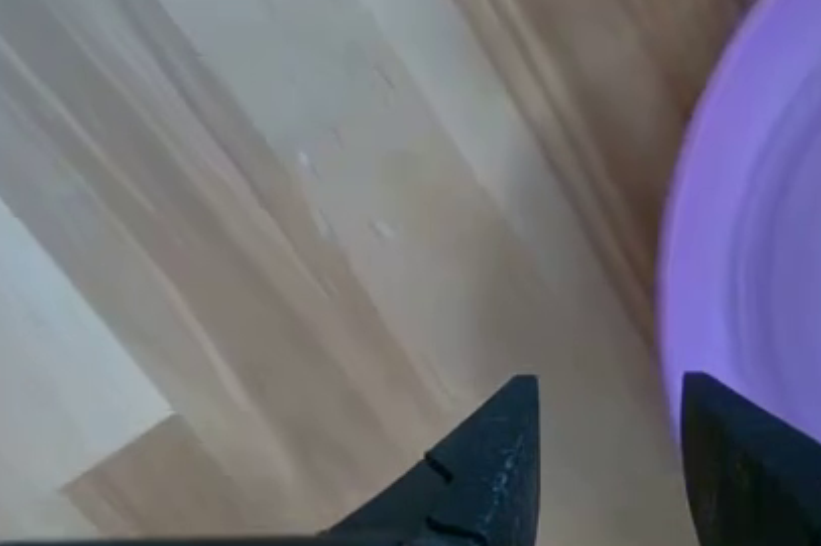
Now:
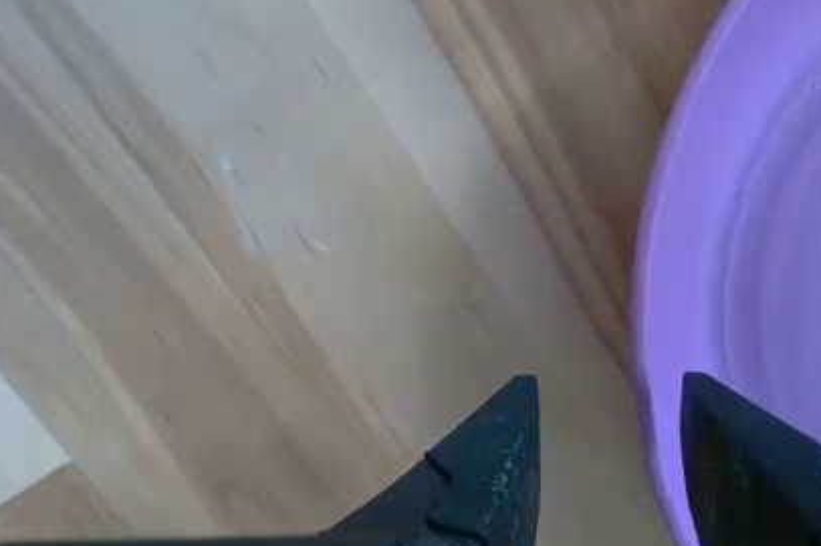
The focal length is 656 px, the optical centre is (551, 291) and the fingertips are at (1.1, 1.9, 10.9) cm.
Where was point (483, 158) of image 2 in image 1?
[526, 153]
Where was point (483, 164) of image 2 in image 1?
[526, 158]
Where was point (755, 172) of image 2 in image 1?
[767, 165]
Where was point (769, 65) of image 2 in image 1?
[781, 70]
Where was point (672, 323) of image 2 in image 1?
[692, 302]
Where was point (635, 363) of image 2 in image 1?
[659, 338]
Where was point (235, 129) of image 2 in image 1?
[311, 130]
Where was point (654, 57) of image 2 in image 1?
[677, 60]
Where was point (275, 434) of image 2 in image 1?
[348, 395]
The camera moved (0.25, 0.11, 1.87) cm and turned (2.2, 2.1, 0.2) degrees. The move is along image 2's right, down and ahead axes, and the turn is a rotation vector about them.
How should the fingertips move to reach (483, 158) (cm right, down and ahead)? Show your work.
In image 1: (526, 153)
Lens distortion: small
Without the rotation = (526, 153) rotated by (-2.2, -2.1, -0.2) degrees = (502, 179)
Shift in y = 179 - 158 = 21 px
Pixels from centre = 179 - 291 = -112 px
Depth = (focal length × move down - pixels from centre × move ahead) / shift = (656 × 0.11 - (-112) × 1.87) / 21 = (72.16 - (-209.44)) / 21 = 281.6 / 21 = 13.4 cm
Right of the camera = (x - centre x) × depth / focal length = (483 - 551) × 13.4 / 656 = -1.4 cm
Down from the camera = (y - centre y) × depth / focal length = (158 - 291) × 13.4 / 656 = -2.7 cm
From the fingertips = (right, down, depth) - fingertips = (-1.4, -2.7, 13.4) - (1.1, 1.9, 10.9) = (-2.5, -4.6, 2.5) cm
Between the fingers? no
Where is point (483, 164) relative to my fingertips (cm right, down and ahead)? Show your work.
In image 1: (526, 158)
Lens distortion: small
Without the rotation = (526, 158) rotated by (-2.2, -2.1, -0.2) degrees = (502, 184)
Shift in y = 184 - 164 = 20 px
Pixels from centre = 184 - 291 = -107 px
Depth = (focal length × move down - pixels from centre × move ahead) / shift = (656 × 0.11 - (-107) × 1.87) / 20 = (72.16 - (-200.09)) / 20 = 272.25 / 20 = 13.6 cm
Right of the camera = (x - centre x) × depth / focal length = (483 - 551) × 13.6 / 656 = -1.4 cm
Down from the camera = (y - centre y) × depth / focal length = (164 - 291) × 13.6 / 656 = -2.6 cm
From the fingertips = (right, down, depth) - fingertips = (-1.4, -2.6, 13.6) - (1.1, 1.9, 10.9) = (-2.5, -4.5, 2.7) cm
Between the fingers? no
